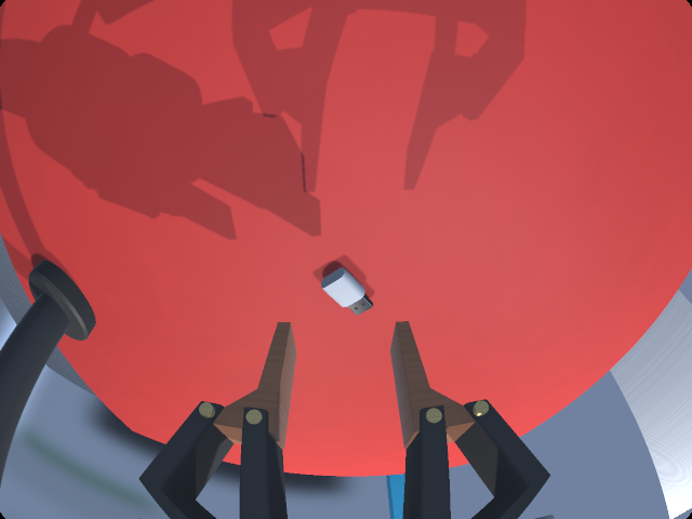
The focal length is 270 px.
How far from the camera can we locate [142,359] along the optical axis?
207mm

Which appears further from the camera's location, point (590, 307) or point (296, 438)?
point (296, 438)

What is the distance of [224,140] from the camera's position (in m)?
0.10

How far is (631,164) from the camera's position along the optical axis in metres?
0.10

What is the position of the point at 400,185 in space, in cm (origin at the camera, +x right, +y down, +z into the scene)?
(2.6, -3.5, 12.0)

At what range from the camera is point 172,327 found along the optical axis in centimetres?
17.5

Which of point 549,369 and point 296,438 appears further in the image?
point 296,438

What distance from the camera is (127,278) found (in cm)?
14.6

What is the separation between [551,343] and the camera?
21.5 centimetres

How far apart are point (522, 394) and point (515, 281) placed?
10.18 inches

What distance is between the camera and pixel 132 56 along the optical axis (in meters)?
0.07

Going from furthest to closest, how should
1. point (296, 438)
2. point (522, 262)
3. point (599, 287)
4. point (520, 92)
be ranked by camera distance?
point (296, 438)
point (599, 287)
point (522, 262)
point (520, 92)

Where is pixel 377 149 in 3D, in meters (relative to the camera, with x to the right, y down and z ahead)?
(0.014, -0.048, 0.110)

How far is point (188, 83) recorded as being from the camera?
0.09 m

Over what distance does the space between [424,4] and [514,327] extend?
22.9 cm

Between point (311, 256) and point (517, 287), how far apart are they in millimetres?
143

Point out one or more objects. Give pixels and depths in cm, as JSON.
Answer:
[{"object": "plug", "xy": [346, 291], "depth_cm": 14.4}]

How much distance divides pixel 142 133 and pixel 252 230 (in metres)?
0.08
